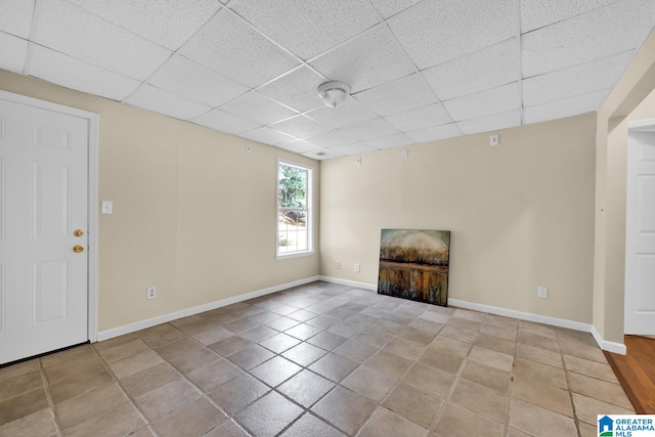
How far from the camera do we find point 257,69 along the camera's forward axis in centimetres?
219

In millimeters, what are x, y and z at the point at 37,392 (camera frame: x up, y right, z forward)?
(-1251, -2087, 1929)

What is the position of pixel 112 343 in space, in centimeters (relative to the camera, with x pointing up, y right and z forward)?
(-125, -215, 268)

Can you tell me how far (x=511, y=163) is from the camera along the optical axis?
3.49 meters

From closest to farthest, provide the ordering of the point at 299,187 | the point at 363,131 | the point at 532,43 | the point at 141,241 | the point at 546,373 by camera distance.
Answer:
the point at 532,43
the point at 546,373
the point at 141,241
the point at 363,131
the point at 299,187

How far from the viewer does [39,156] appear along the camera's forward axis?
95.0 inches

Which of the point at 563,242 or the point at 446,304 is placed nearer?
the point at 563,242

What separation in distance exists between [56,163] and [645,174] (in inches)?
234

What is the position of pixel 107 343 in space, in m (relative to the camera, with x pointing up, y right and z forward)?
(-1.25, -2.19, 2.68)

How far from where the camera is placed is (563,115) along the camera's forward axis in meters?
3.07

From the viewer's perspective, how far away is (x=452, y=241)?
3934mm

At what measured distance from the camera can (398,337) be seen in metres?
2.86

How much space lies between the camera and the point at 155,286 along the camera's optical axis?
3158 millimetres

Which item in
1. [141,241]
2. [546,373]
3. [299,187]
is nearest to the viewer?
[546,373]

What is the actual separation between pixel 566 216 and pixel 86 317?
17.5 ft

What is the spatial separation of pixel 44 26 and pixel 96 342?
2.71m

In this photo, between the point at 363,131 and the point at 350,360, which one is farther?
the point at 363,131

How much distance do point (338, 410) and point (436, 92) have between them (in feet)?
9.14

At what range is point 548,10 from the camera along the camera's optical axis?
1.58 meters

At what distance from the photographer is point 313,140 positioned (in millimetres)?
4109

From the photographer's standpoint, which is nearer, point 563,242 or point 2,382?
point 2,382

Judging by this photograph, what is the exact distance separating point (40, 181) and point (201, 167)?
1507 mm

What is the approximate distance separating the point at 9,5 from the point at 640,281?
18.8 feet
